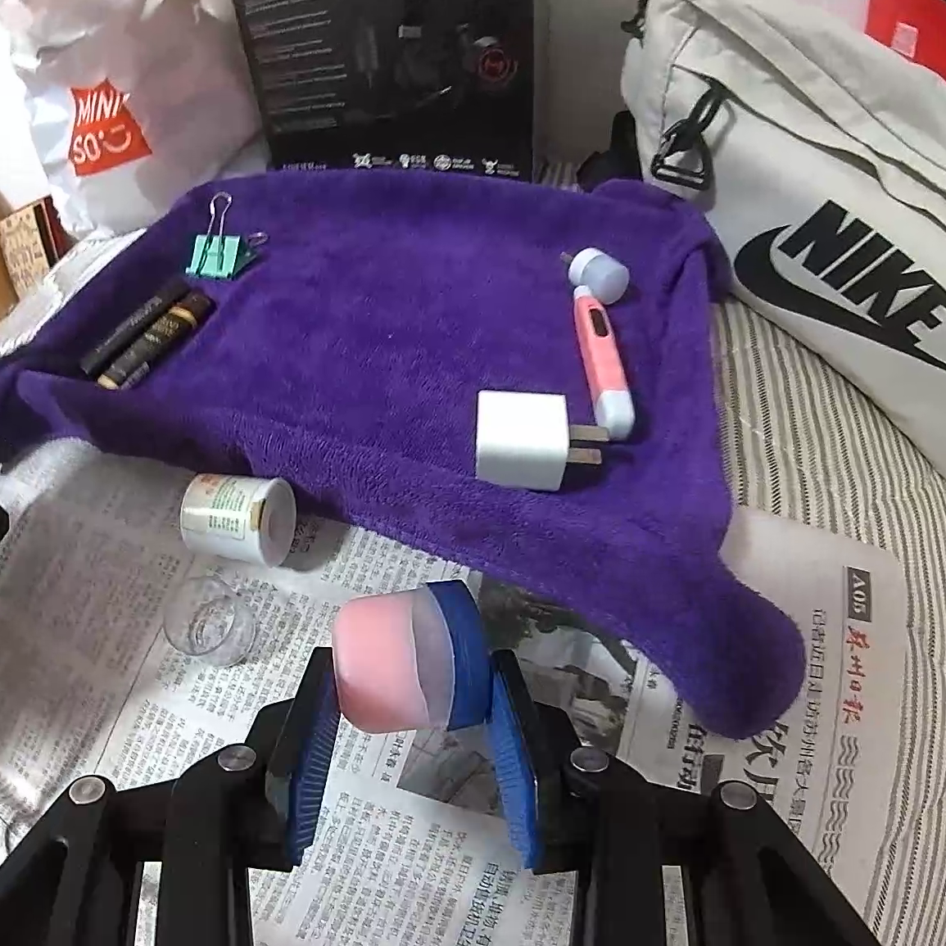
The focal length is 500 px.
In a horizontally flipped copy of this photo, which side of the white charger would the small white bottle @ column 239, row 519 be on: left or right?
=> right
If every pixel's x is replaced by image width minus x, does the white charger then sit to the left or right of the small white bottle @ column 239, row 519?
=> left
